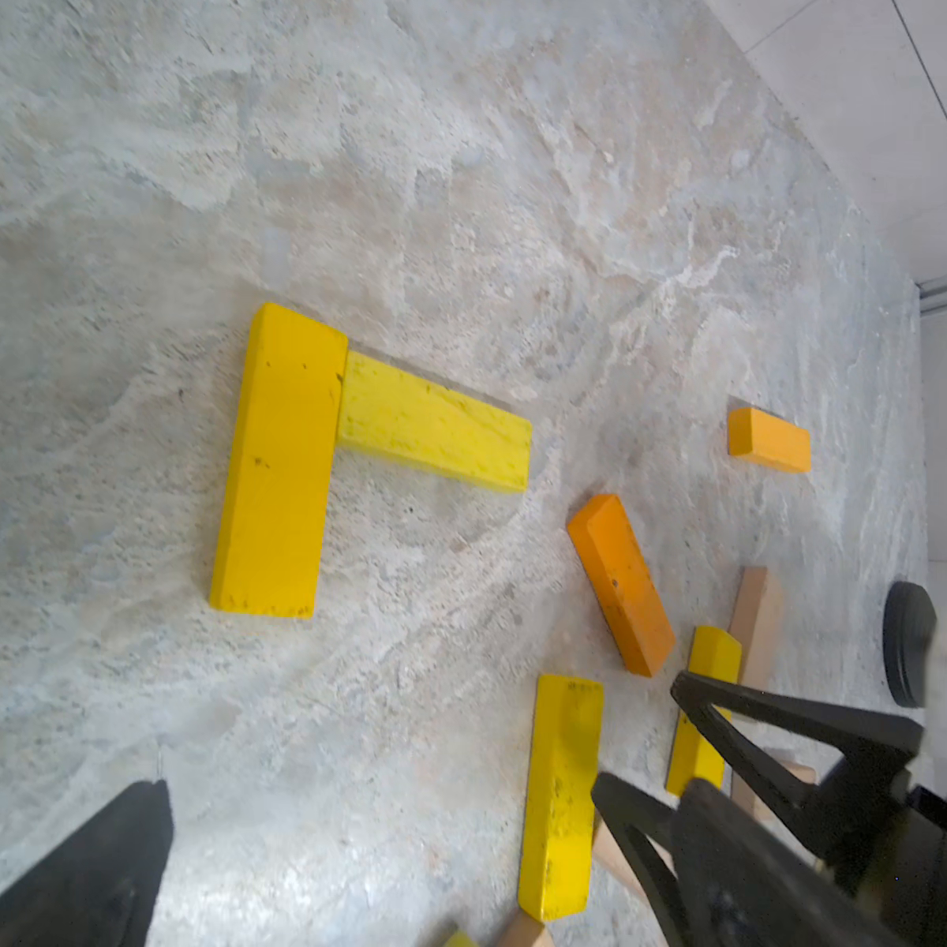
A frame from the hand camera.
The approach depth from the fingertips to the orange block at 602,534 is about 14.9cm.
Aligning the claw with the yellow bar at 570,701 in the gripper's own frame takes 6.4cm to the right and 8.6cm down.
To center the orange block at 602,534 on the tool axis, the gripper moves 8.4cm to the right and 3.7cm down.
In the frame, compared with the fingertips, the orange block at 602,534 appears higher.
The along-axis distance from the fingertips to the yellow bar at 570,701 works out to 10.1cm.
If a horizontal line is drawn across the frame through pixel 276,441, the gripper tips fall below it.
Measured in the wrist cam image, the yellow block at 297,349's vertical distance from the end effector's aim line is 5.2cm up.
